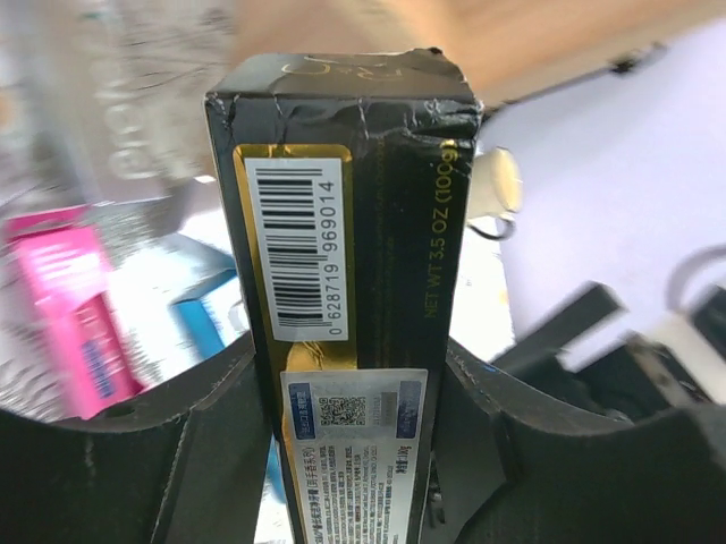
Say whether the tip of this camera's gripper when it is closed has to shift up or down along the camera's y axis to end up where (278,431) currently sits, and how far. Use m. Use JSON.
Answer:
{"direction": "down", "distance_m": 0.023}

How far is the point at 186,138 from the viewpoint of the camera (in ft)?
1.09

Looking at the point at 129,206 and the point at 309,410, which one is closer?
the point at 309,410

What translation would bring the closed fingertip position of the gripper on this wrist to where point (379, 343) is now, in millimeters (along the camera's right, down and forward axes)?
(7, -3, -50)

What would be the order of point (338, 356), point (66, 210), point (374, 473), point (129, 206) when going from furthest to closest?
point (129, 206) → point (66, 210) → point (374, 473) → point (338, 356)

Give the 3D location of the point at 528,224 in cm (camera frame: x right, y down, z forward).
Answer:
(30.1, -8.9, 76.8)

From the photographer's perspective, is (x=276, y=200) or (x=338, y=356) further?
(x=338, y=356)

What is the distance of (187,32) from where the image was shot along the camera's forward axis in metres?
0.34

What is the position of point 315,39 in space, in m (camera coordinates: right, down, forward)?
(-0.025, -0.155, 0.288)

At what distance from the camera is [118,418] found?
0.219ft

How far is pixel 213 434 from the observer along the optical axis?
0.258 ft

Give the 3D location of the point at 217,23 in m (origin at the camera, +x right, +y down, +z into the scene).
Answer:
(-0.114, -0.211, 0.366)

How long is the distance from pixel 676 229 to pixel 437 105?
2.381ft

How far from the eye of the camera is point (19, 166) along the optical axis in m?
0.25

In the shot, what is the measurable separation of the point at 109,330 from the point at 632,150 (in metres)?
0.72

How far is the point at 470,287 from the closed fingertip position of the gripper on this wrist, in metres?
0.55

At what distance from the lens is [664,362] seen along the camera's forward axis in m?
0.24

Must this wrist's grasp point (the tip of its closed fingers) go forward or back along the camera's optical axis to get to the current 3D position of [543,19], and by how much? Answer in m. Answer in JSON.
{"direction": "forward", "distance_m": 0.033}

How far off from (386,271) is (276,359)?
0.04 meters

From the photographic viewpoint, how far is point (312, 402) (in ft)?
0.36

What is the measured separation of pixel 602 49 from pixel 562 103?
2.025 feet

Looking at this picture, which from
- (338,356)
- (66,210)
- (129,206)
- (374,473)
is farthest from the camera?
(129,206)

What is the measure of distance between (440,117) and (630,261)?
0.73m

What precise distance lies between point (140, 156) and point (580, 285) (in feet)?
2.26

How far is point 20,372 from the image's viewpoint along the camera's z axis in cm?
23.7

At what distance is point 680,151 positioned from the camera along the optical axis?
0.62 metres
